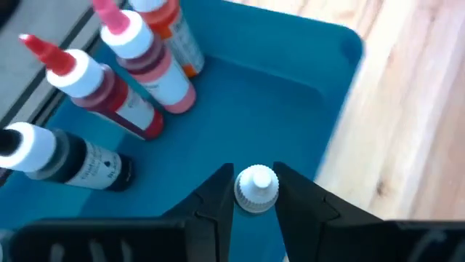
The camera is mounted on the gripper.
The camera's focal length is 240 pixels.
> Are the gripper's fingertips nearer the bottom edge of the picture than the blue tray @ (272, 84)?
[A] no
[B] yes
B
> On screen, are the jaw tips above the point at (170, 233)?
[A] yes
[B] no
A
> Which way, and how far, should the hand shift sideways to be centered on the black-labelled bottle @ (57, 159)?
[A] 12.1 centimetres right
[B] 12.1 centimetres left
B
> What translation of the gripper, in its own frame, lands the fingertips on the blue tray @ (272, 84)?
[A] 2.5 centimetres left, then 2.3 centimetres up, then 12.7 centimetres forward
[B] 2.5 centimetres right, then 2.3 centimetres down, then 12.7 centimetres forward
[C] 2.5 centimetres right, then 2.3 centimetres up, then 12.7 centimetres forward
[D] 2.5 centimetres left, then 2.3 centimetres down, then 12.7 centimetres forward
C
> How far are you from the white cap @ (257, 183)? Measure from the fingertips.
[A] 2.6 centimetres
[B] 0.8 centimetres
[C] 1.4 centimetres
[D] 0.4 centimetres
A
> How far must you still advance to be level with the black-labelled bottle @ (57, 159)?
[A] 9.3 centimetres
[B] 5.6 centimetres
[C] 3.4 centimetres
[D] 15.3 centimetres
C
